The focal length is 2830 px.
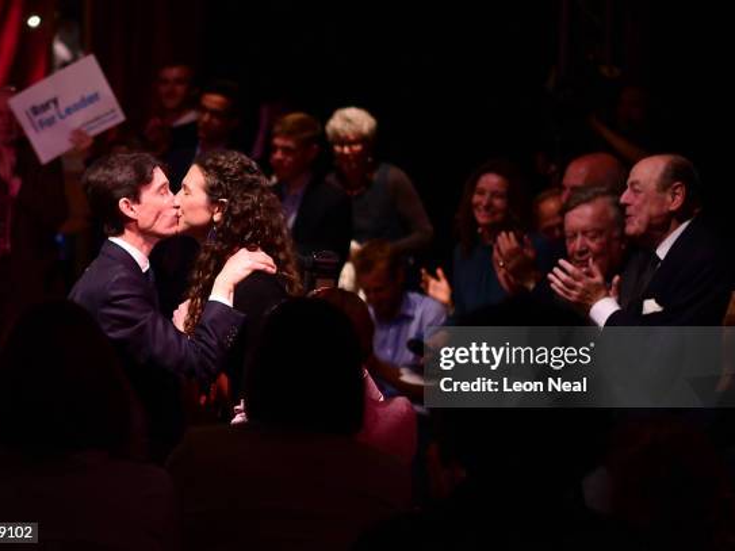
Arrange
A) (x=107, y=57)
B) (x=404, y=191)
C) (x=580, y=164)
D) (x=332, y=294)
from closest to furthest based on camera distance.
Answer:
1. (x=332, y=294)
2. (x=580, y=164)
3. (x=404, y=191)
4. (x=107, y=57)

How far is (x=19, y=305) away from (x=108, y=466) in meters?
7.42

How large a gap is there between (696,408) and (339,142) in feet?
13.3

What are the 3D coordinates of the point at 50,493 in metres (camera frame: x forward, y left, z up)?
(4.16, 0.47, -0.32)

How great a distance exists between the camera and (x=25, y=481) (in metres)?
4.16

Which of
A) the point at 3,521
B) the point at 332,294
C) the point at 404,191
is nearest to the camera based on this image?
the point at 3,521

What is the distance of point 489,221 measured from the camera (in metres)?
9.80

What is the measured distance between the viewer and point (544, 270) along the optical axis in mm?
9465

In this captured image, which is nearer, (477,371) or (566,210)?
(477,371)

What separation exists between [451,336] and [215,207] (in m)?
0.80

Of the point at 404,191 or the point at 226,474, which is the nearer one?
the point at 226,474

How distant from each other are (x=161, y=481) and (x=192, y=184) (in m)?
2.50

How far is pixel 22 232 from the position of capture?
38.2ft

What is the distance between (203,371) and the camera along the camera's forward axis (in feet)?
20.2

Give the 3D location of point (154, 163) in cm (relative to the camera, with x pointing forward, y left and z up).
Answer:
(661, 50, 26)

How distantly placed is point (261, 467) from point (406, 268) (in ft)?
22.3

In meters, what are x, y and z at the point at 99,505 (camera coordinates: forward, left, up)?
(4.20, 0.40, -0.34)

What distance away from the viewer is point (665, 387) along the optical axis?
709 centimetres

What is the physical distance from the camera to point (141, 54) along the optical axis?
13.3 m

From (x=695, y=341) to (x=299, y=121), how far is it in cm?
338

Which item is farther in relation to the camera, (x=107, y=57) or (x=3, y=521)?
(x=107, y=57)

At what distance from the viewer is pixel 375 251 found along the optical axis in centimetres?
959

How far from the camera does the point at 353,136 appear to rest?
1080 centimetres
